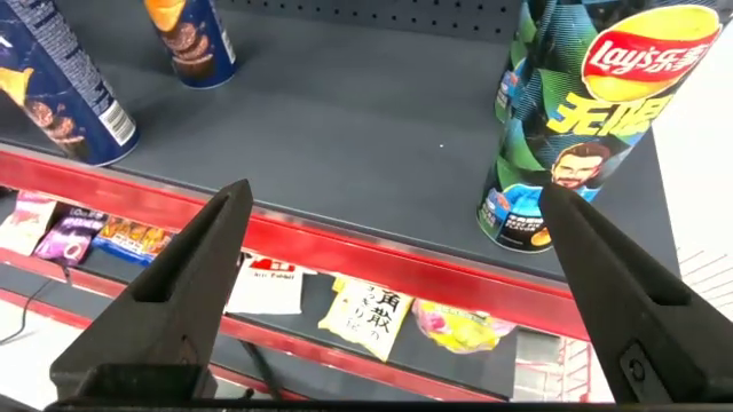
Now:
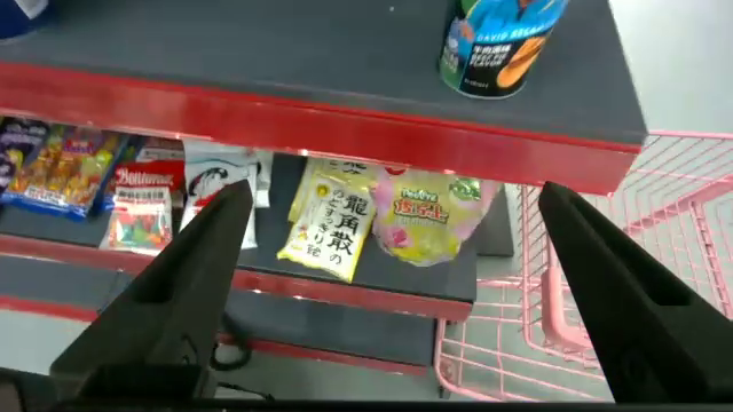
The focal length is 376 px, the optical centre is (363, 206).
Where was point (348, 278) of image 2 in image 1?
[384, 356]
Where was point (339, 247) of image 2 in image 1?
[378, 324]
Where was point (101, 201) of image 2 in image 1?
hidden
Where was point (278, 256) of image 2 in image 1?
[319, 326]
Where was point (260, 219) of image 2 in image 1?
[307, 285]
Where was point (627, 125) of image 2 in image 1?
hidden
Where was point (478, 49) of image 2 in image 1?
[513, 217]
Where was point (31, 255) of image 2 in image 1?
[107, 293]
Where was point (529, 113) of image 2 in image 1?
[562, 272]
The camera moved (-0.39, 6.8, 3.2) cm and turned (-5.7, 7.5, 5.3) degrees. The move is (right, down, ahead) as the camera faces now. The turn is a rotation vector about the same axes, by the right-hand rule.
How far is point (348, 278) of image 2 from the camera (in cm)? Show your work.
Same point in image 1: (384, 356)
Lens distortion: small
With the camera's turn undone = (384, 356) rotated by (5.7, -7.5, -5.3) degrees = (346, 314)
Shift in y = 314 - 278 = 36 px
Pixels from centre = 314 - 206 = 108 px
Depth = (focal length * move down - pixels from centre * move ahead) / shift = (376 * 6.8 - 108 * 3.2) / 36 = (2556.8 - 345.6) / 36 = 2211.2 / 36 = 61.4 cm
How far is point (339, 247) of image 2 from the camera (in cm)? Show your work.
Same point in image 1: (378, 324)
Lens distortion: small
With the camera's turn undone = (378, 324) rotated by (5.7, -7.5, -5.3) degrees = (338, 285)
Shift in y = 285 - 247 = 38 px
Pixels from centre = 285 - 206 = 79 px
Depth = (focal length * move down - pixels from centre * move ahead) / shift = (376 * 6.8 - 79 * 3.2) / 38 = (2556.8 - 252.8) / 38 = 2304 / 38 = 60.6 cm
